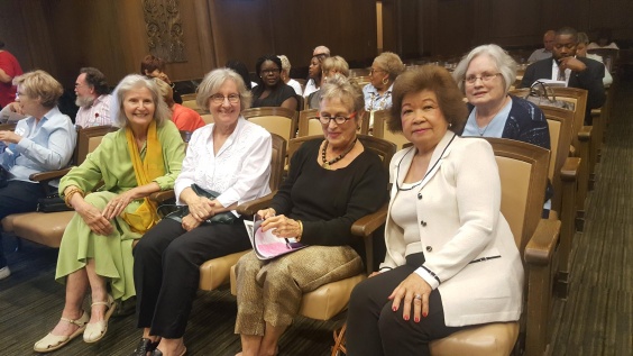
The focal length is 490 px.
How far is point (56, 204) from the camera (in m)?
2.92
